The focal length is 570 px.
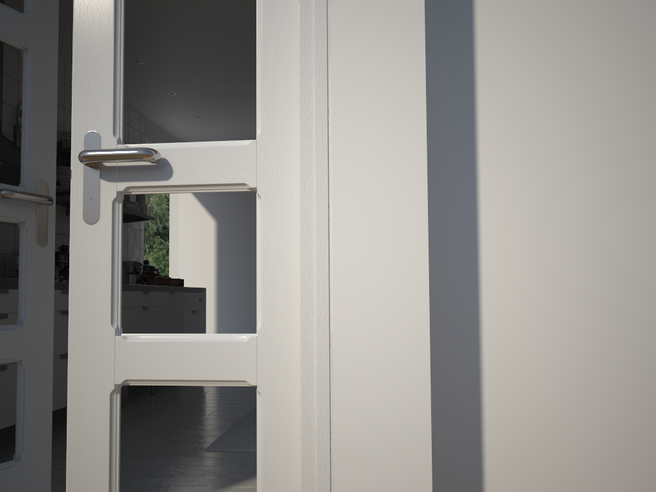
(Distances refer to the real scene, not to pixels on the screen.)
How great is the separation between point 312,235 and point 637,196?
0.78 metres

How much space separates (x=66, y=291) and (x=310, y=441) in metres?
2.40

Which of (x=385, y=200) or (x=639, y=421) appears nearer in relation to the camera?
(x=385, y=200)

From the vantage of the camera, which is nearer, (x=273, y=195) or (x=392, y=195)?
(x=392, y=195)

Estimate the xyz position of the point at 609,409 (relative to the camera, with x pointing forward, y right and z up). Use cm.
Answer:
(132, 65, -33)

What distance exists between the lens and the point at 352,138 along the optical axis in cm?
120

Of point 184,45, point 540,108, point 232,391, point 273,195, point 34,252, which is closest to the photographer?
point 273,195

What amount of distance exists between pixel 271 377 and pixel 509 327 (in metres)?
0.58

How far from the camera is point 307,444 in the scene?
1.18 metres

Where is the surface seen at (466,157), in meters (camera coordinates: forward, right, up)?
(1.38, 0.34, 0.27)

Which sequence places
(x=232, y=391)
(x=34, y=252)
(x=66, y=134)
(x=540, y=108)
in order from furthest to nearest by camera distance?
(x=232, y=391), (x=66, y=134), (x=34, y=252), (x=540, y=108)

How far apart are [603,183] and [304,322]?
784mm

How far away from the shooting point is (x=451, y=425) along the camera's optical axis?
1.36 metres

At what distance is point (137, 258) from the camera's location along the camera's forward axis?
18.1 feet

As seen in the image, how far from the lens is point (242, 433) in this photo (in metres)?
3.09

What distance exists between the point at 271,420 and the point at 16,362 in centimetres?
104

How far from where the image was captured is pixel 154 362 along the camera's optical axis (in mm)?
1279

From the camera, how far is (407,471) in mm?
1156

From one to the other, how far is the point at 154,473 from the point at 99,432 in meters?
1.27

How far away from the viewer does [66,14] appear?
3.66m

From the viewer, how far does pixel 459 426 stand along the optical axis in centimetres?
135

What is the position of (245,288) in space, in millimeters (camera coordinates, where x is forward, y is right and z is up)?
(6552, -950, -235)

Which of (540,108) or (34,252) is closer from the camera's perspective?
(540,108)
